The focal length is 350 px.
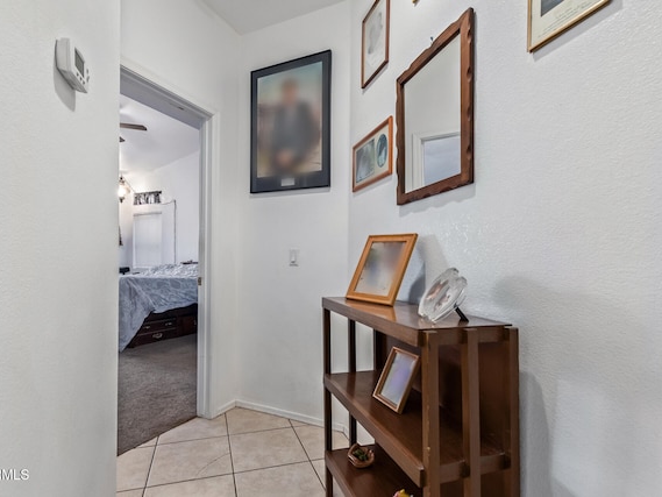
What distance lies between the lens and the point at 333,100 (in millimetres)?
2220

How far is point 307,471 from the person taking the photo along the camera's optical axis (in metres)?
1.73

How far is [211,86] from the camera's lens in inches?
89.6

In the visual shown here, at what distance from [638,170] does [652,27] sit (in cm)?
24

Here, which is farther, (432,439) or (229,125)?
(229,125)

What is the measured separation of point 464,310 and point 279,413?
69.4 inches

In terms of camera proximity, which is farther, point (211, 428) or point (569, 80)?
point (211, 428)

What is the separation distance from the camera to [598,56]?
0.68m

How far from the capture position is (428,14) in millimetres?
1263

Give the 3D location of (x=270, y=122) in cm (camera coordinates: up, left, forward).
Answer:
(88, 43, 241)

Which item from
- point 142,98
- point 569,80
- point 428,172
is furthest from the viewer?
point 142,98

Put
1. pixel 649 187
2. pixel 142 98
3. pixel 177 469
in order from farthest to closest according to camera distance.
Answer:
1. pixel 142 98
2. pixel 177 469
3. pixel 649 187

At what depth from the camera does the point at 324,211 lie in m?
2.24

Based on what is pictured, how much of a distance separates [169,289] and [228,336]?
215 centimetres

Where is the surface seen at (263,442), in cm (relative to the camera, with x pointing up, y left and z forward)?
(-112, 39, 199)

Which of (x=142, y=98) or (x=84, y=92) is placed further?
(x=142, y=98)

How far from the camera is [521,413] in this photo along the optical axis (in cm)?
83

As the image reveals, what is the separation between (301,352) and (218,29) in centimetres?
225

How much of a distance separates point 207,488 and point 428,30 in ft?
6.97

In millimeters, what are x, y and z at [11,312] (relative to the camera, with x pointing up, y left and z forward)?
(-128, 639, 667)

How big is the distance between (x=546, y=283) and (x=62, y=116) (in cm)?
126

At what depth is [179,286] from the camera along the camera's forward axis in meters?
4.24

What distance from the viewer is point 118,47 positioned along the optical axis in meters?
1.31
